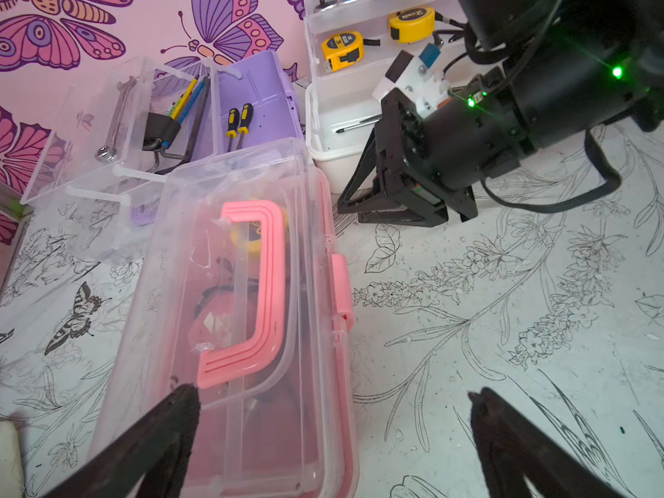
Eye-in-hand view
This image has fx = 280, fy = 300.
Q1. Length of the straight line joining point (222, 79) and point (631, 210)?
[A] 575 mm [B] 1217 mm
A1. [A]

Q2. Distance of point (631, 210) from camera < 700 mm?
[A] Yes [B] No
A2. [A]

Q3. Check whether point (567, 259) lies at a greater depth than point (487, 444).
[A] Yes [B] No
A3. [A]

Q4. Are the camera and point (222, 79) more than 200 mm apart?
[A] Yes [B] No
A4. [A]

Q5. Roughly how much farther back than point (591, 234) is point (191, 44)?
[A] 88 mm [B] 19 mm [C] 41 mm [D] 192 mm
A5. [D]

Q6. How far is point (399, 349) from me, looking through this camera?
[A] 463 mm [B] 270 mm [C] 794 mm [D] 1362 mm
A6. [B]

